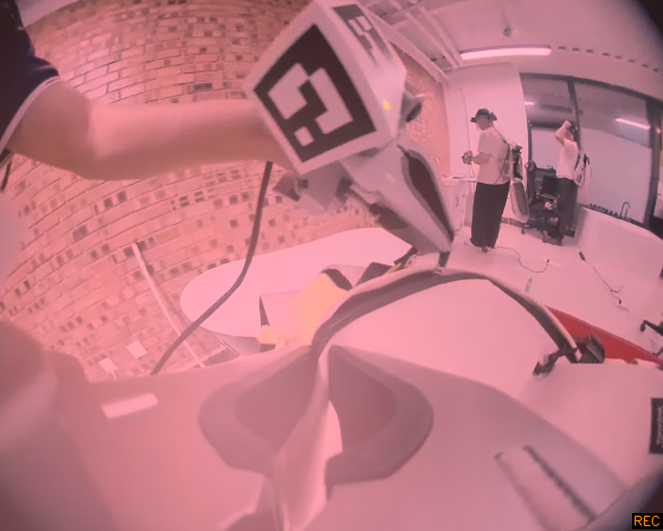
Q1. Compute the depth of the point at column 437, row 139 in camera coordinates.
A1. 205.0 cm

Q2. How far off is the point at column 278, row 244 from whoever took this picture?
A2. 105.5 cm

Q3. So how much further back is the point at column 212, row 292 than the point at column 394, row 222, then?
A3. 50.4 cm

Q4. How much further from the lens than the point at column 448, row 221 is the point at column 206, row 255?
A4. 63.4 cm

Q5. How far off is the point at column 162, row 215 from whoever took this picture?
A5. 60.0 cm

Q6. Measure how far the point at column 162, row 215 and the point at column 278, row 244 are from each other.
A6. 64.3 cm

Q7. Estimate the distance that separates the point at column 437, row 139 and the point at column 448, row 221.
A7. 296.4 cm

